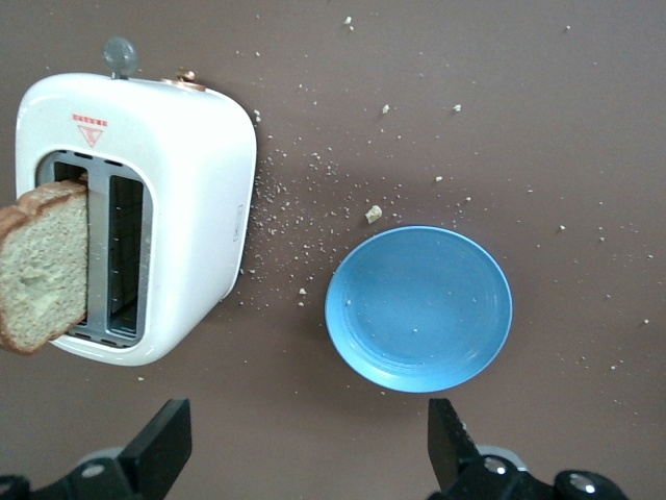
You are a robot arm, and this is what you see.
The fingertips will meet the boxy white toaster after a gripper-frame move of 10.4 cm to the left, 12.2 cm up and 11.3 cm forward.
The fingertips would come level with the slice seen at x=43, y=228 after a forward move of 9.7 cm.
The forward offset of the blue plate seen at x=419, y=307 from the gripper's fingertips along the gripper's pointing direction is 28.3 cm.
The lateral offset of the slice from the gripper fingertips is 17.7 cm to the left.
The left/right displacement of the blue plate relative to the tool tip is 10.2 cm to the right.
The end-effector-frame vertical offset from the gripper line to the slice comes out to 7.0 cm up.
